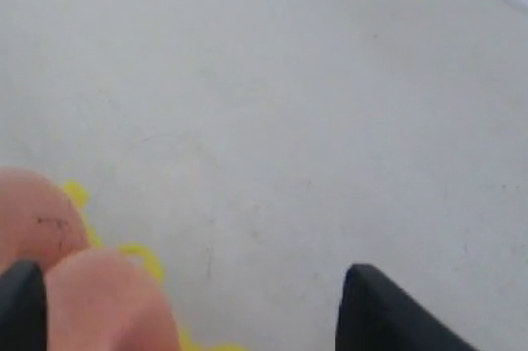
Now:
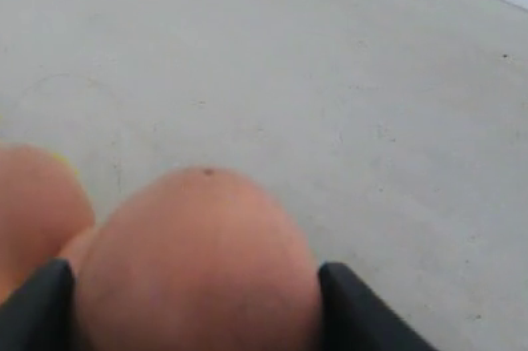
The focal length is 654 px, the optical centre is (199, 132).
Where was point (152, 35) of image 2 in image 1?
[259, 101]
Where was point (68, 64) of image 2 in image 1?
[170, 127]
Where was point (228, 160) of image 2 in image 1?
[329, 257]
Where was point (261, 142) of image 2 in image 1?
[368, 240]
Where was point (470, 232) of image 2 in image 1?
out of view
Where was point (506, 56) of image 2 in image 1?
out of view
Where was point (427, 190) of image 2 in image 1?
out of view
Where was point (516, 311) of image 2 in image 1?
out of view
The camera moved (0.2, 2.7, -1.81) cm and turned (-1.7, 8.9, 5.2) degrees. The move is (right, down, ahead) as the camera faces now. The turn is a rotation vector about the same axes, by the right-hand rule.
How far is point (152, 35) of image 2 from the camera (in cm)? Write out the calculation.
Match in image 1: (259, 101)
Lens distortion: small
Without the rotation = (259, 101) rotated by (1.7, -8.9, -5.2) degrees = (153, 81)
Disparity in y = 81 − 35 = 46 px
Pixels from centre = 81 − 132 = -51 px
Depth = (focal length × move down − pixels from centre × move ahead) / disparity = (654 × 2.7 − (-51) × (-1.81)) / 46 = (1765.8 − 92.31) / 46 = 1673.49 / 46 = 36.4 cm
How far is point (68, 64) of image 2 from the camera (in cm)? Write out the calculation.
Match in image 1: (170, 127)
Lens distortion: small
Without the rotation = (170, 127) rotated by (1.7, -8.9, -5.2) degrees = (66, 115)
Disparity in y = 115 − 64 = 51 px
Pixels from centre = 115 − 132 = -17 px
Depth = (focal length × move down − pixels from centre × move ahead) / disparity = (654 × 2.7 − (-17) × (-1.81)) / 51 = (1765.8 − 30.77) / 51 = 1735.03 / 51 = 34.0 cm
